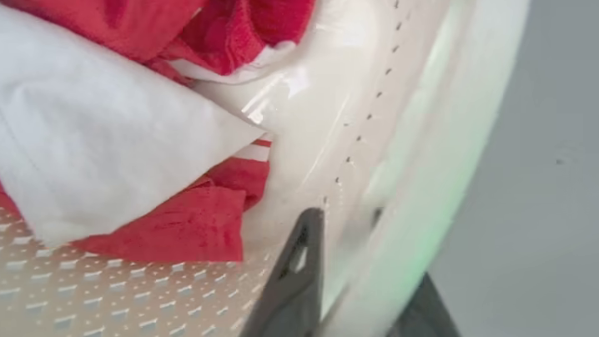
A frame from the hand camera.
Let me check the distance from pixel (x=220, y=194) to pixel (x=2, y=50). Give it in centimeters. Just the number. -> 11.3
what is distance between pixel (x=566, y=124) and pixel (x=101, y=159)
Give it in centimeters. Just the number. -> 25.0
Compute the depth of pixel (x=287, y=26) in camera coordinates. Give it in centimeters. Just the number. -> 24.0
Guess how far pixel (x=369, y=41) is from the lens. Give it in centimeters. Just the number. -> 24.0
